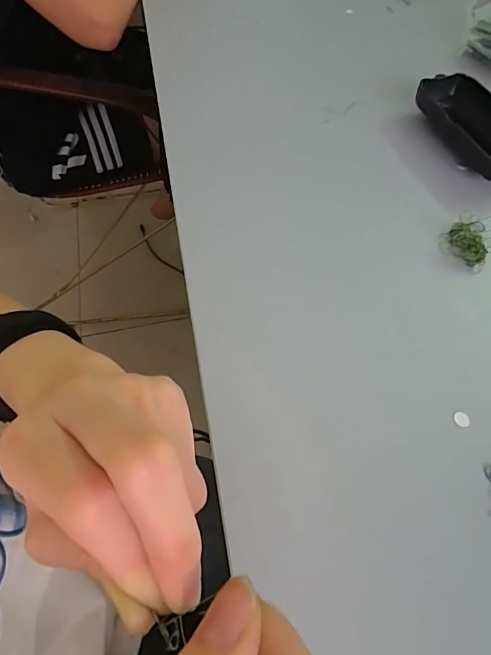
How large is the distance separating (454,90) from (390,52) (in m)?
0.12

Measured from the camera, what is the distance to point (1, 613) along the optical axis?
235 millimetres

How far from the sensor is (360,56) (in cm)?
44.0

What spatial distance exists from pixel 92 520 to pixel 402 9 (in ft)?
1.86

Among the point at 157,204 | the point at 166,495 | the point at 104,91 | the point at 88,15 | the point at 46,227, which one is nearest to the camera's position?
the point at 166,495

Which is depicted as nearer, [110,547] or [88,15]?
[110,547]

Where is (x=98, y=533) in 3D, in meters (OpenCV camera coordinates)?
(-0.035, 0.047, 0.104)

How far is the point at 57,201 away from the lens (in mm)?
1264

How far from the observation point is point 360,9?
17.41 inches

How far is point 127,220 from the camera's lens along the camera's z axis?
1.25 metres

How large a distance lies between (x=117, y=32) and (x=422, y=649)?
2.919 feet

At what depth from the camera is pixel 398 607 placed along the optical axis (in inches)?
26.21

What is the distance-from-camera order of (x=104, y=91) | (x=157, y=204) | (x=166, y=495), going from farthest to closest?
(x=157, y=204)
(x=104, y=91)
(x=166, y=495)

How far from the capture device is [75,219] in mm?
1364

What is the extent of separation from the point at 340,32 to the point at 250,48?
100 mm

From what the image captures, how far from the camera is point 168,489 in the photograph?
0.10m

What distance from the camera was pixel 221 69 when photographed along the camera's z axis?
46.9 cm

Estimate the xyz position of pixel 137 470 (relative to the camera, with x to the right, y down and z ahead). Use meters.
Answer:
(-0.025, 0.033, 0.102)

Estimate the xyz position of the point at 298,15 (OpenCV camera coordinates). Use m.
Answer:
(0.060, -0.355, 0.448)

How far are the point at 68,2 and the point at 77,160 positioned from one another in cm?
31.4

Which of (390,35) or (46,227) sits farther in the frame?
(46,227)

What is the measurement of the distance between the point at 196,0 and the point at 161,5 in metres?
0.06
